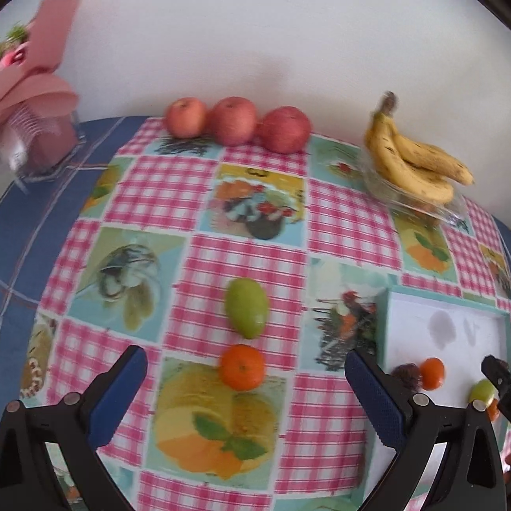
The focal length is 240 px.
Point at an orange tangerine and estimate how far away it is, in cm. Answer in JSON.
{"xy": [242, 368], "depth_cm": 17.5}
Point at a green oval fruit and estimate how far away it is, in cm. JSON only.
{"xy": [247, 307], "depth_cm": 19.5}
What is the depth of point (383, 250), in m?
0.256
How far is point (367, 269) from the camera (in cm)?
24.6
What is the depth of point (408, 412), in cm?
5.8
